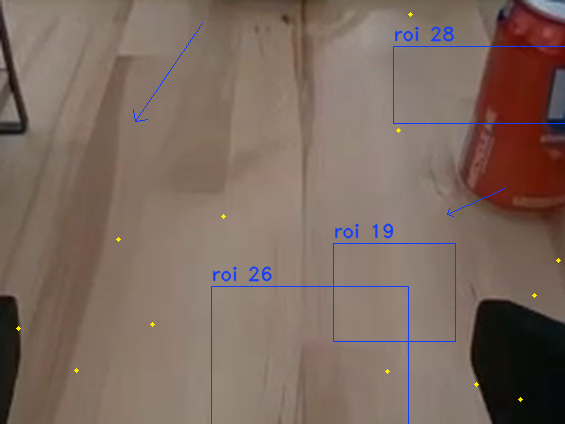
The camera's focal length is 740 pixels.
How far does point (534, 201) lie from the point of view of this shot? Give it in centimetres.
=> I'd estimate 42.7 centimeters.
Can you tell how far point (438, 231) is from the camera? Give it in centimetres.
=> Depth: 43.0 centimeters.
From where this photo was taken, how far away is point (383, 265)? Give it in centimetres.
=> Looks like 40.9 centimeters.
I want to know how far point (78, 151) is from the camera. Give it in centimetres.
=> Roughly 46.8 centimeters.
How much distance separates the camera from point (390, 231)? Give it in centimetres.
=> The camera is 42.8 centimeters from point (390, 231).
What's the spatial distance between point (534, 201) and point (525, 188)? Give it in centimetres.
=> Roughly 1.1 centimeters in a straight line.
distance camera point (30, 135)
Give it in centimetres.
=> About 47.8 centimeters from the camera.
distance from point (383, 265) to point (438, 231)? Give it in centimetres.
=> That's roughly 4.3 centimeters.
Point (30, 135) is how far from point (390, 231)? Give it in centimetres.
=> Close to 24.2 centimeters.
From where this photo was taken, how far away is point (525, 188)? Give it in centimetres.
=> About 42.1 centimeters from the camera.
